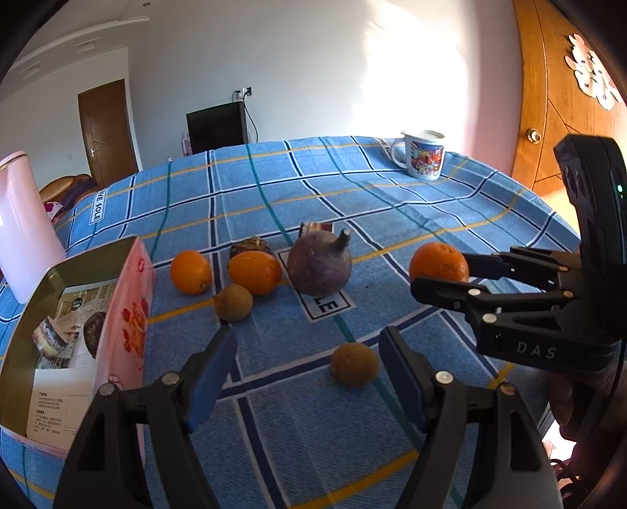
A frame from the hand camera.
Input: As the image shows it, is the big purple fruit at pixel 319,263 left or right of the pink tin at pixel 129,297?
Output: right
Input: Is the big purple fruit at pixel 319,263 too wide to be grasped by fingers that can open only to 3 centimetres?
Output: yes
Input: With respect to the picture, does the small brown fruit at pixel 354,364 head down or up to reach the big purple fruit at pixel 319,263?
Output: up
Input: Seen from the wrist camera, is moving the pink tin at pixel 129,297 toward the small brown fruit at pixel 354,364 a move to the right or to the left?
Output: right
